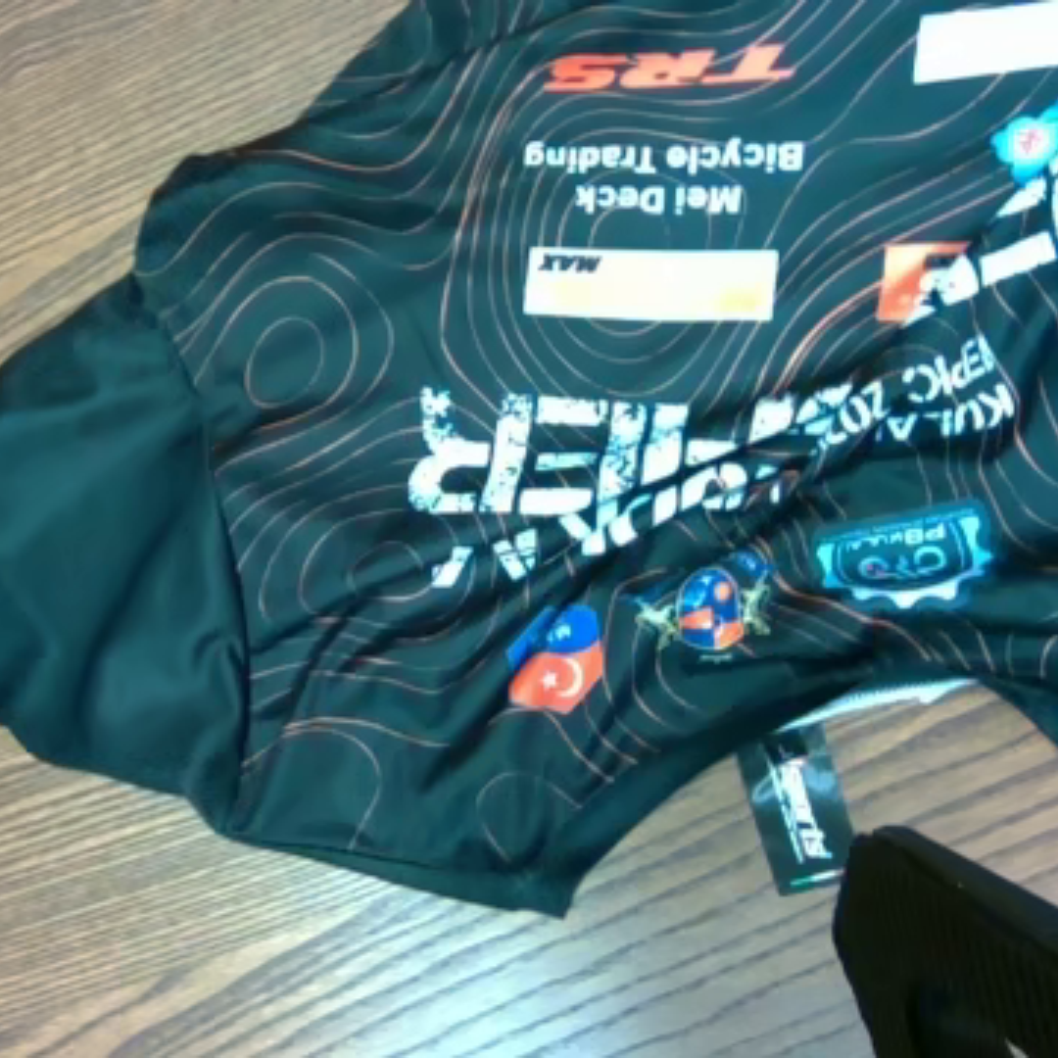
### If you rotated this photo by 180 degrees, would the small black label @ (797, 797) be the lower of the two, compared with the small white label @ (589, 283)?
no

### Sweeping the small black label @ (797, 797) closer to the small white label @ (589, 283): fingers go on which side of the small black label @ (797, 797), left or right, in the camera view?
right

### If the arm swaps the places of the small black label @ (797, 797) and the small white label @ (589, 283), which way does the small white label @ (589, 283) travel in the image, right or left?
right

